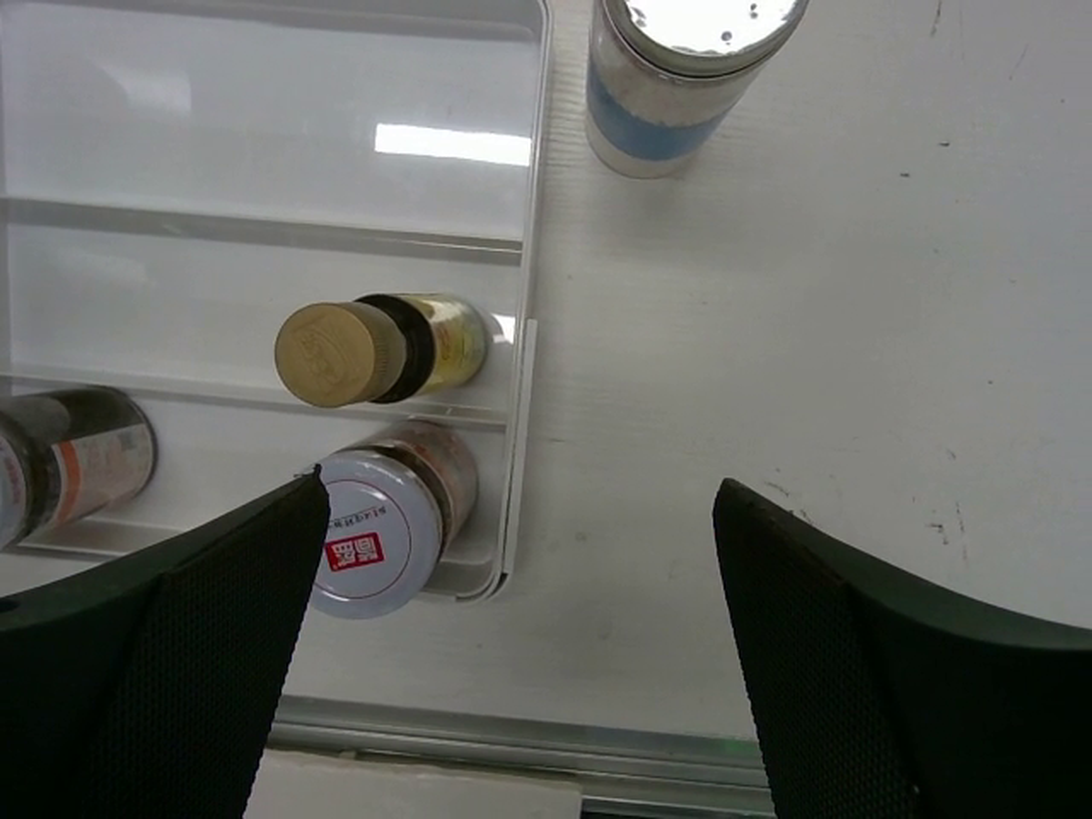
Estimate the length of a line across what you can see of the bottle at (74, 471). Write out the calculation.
Actual span ~ 5.9 cm
Edge pixels: (62, 391), (81, 518)
Apparent span = sqrt((81 - 62)**2 + (518 - 391)**2) = 128 px
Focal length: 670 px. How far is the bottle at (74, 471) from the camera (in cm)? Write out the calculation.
Distance from the camera = focal length * actual span / apparent span = 670 * 5.9 / 128 = 30.9 cm
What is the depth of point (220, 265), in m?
0.325
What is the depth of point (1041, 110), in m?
0.306
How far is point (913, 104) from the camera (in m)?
0.308
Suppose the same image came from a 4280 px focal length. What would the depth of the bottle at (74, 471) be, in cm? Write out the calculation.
Distance from the camera = focal length * actual span / apparent span = 4280 * 5.9 / 128 = 197.3 cm
